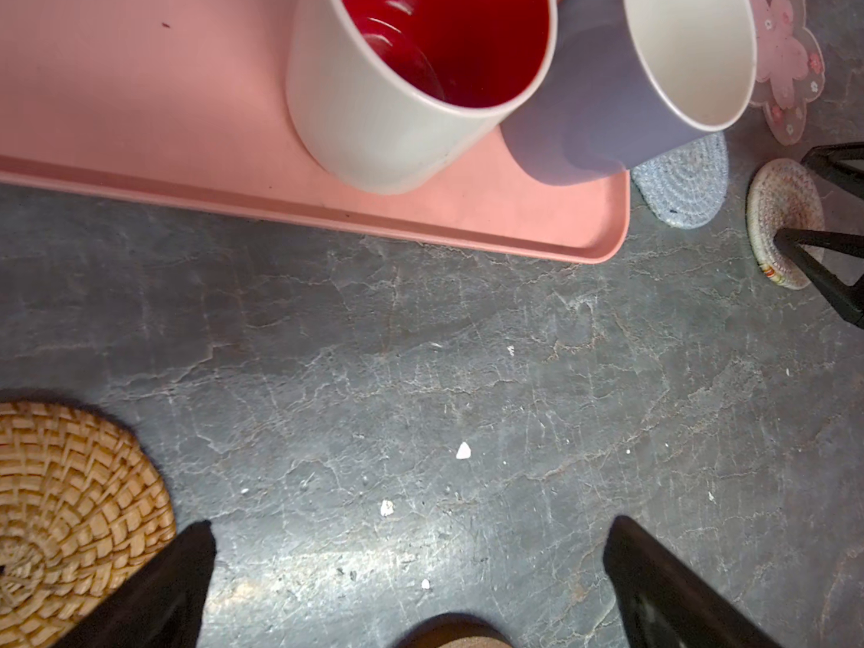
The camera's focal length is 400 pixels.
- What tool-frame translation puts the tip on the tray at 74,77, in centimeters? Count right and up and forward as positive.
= [-13, +10, +11]
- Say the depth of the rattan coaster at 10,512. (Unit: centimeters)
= 14
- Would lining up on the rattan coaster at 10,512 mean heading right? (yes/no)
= no
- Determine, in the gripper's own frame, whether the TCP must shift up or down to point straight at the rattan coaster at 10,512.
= down
